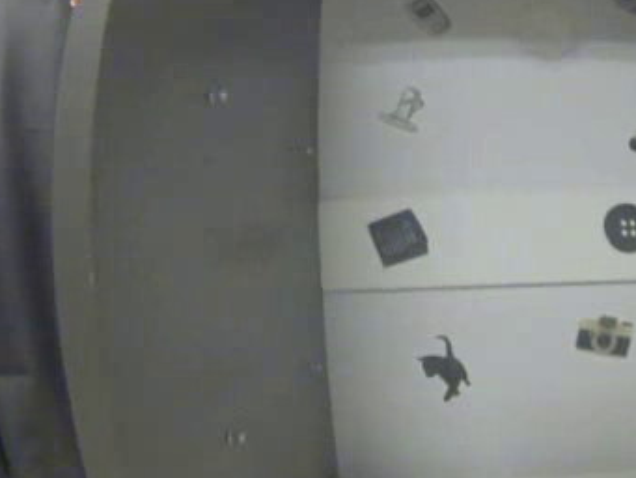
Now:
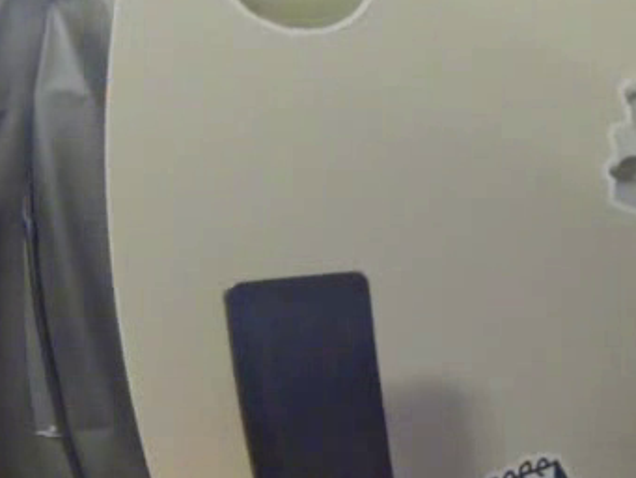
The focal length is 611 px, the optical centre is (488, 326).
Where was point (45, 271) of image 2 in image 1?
out of view
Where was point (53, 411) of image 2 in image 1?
out of view
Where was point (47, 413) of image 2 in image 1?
out of view
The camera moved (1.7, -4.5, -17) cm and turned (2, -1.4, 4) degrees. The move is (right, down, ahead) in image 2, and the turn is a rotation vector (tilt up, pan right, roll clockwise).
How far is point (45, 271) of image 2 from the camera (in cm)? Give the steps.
In image 1: out of view, so can't triangulate
Depth by eye ~ 75.6 cm
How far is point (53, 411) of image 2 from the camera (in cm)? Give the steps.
In image 1: out of view, so can't triangulate
Depth by eye ~ 76.7 cm
